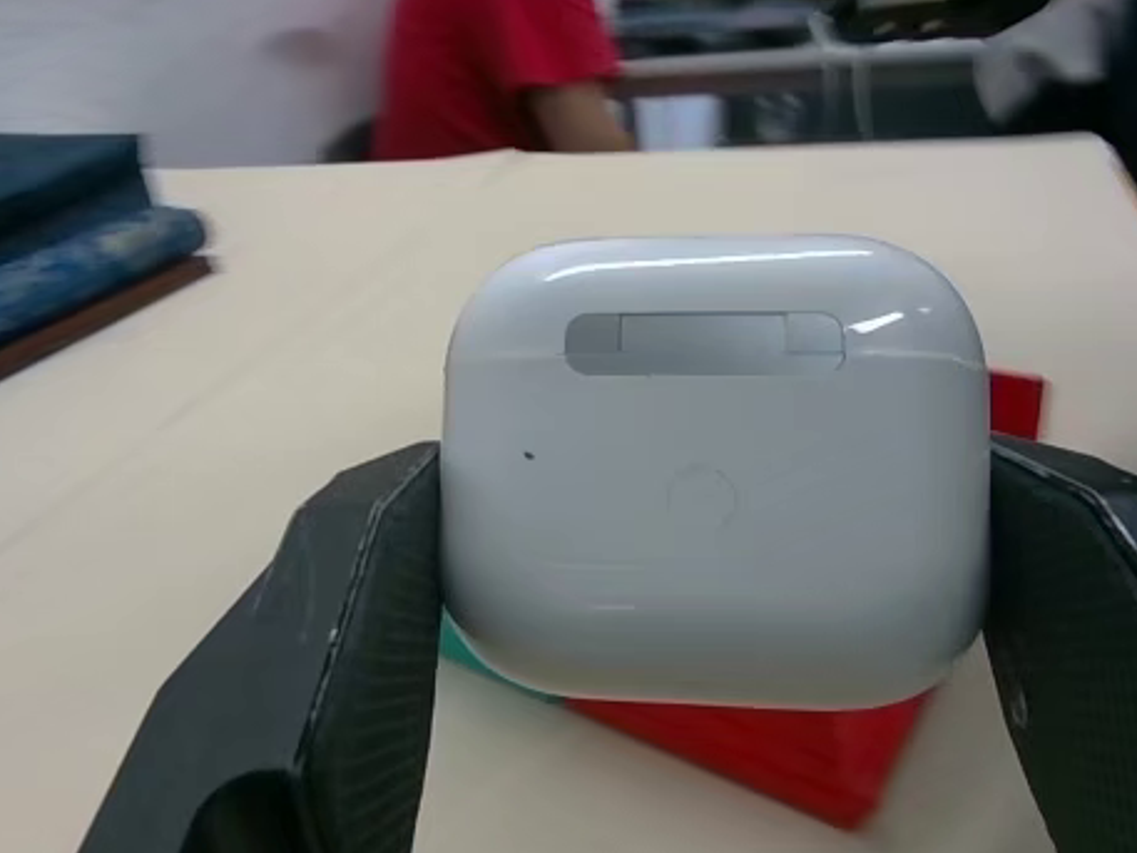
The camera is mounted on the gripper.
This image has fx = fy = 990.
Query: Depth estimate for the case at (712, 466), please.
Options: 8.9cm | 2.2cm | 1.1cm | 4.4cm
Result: 8.9cm
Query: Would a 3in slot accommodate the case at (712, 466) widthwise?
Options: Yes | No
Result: Yes
